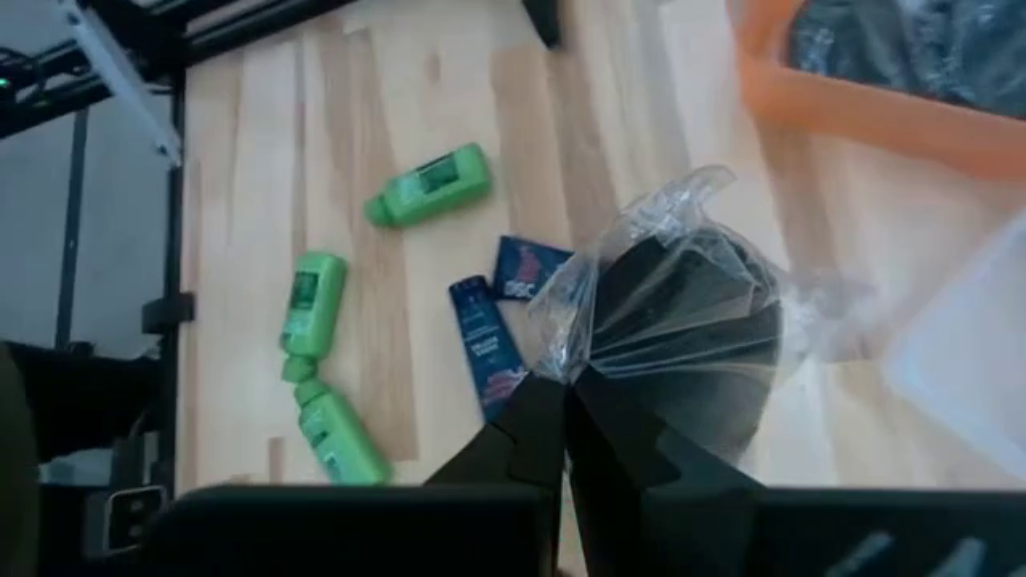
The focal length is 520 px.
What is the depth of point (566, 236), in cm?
36.9
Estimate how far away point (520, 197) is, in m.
0.39
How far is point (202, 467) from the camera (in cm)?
43.1
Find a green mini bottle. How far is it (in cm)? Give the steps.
Pixel: (451, 181)
Endpoints: (366, 212), (486, 166)
Size in pixels = √((486 - 366)² + (212 - 166)²) = 129 px
Actual size ≈ 9.9 cm
Distance = focal length × actual size / size in pixels = 520 × 9.9 / 129 = 39.9 cm
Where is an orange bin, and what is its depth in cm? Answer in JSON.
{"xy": [920, 127], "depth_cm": 27.5}
